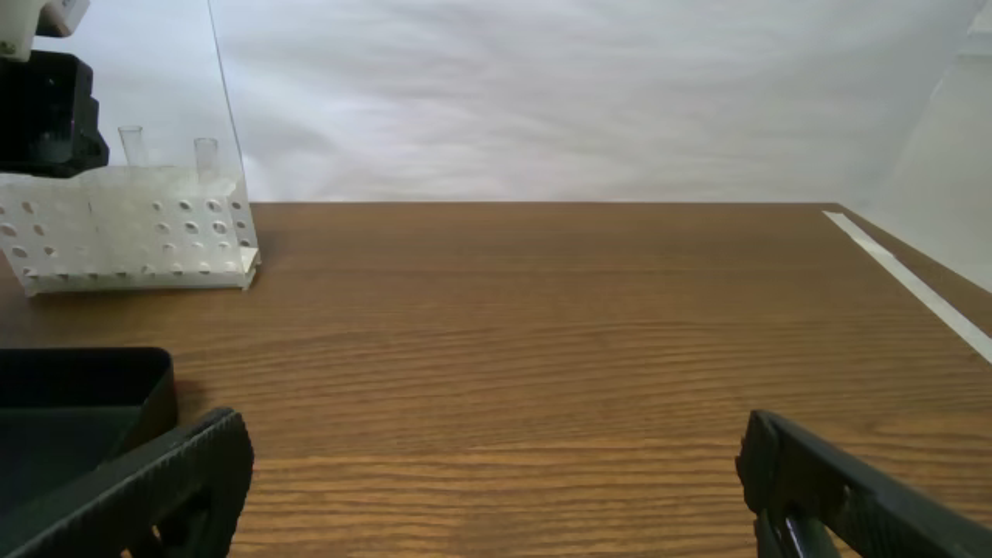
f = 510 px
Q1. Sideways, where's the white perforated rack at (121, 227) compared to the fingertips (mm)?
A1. About 323 mm to the left.

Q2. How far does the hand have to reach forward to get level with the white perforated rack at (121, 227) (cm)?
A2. 27.9 cm from the fingertips.

